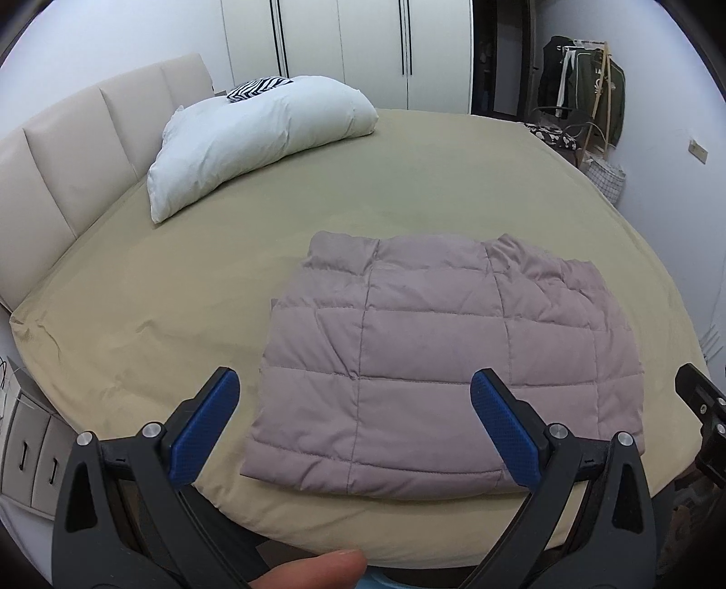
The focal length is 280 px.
Q: Which of these is closer to the viewer: point (158, 412) or point (594, 294)?
A: point (594, 294)
Q: Is point (571, 340) or is point (259, 100) the farther one from the camera?
A: point (259, 100)
Q: Between point (162, 408) and point (209, 488), what's closest to the camera?
A: point (209, 488)
Q: How far do you reckon point (169, 434) is from point (209, 488)? [inches]
A: 7.4 inches
Q: Point (169, 434): less than 2 inches from camera?
A: no
Q: distance point (571, 340) and point (162, 408)
[inches]
A: 15.0 inches
